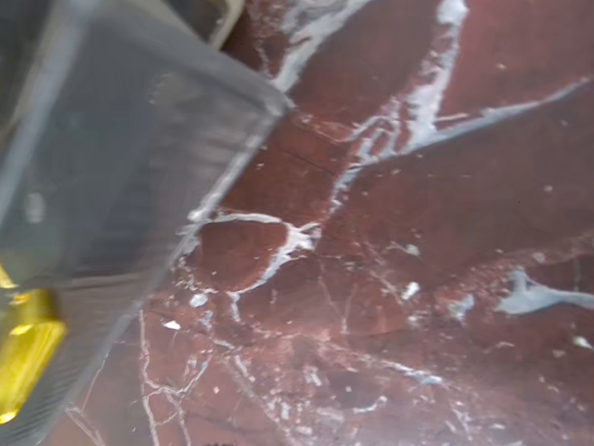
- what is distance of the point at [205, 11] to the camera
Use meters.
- 0.209m.
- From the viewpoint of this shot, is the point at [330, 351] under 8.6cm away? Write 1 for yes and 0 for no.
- 0
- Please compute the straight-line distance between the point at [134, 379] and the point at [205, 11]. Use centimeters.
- 21.6cm.
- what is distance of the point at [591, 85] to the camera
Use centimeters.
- 15.3cm.
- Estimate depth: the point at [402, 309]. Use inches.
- 6.9in.
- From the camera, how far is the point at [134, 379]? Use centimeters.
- 25.5cm.
